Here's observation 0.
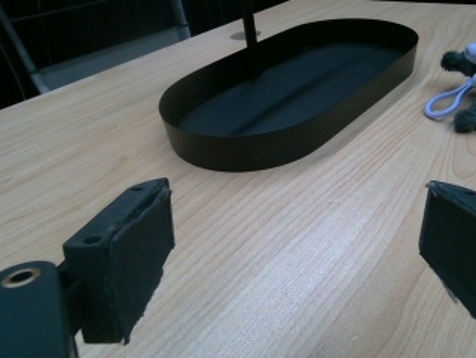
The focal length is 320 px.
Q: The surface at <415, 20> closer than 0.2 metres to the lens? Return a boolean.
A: False
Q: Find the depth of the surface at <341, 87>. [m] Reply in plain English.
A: Somewhere near 0.316 metres.
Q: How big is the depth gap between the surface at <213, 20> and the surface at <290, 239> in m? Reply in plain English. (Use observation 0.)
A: Close to 1.663 metres.
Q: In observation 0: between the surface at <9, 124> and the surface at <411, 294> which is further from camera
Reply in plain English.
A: That would be the surface at <9, 124>.
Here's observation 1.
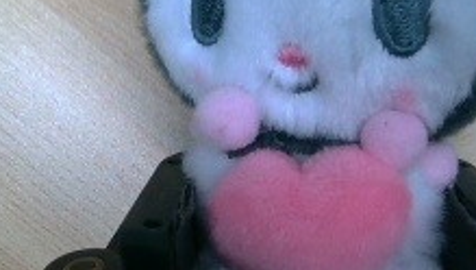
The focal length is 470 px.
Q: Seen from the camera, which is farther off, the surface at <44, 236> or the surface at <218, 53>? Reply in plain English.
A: The more distant is the surface at <44, 236>.
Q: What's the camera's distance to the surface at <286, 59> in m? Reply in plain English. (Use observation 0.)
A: It's 0.398 metres away.
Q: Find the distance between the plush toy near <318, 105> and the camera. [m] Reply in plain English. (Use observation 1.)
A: The depth is 0.060 metres.
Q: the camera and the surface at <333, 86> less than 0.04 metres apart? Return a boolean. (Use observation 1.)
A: False
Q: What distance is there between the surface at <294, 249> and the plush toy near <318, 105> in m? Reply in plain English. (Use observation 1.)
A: Around 0.019 metres, point to point.
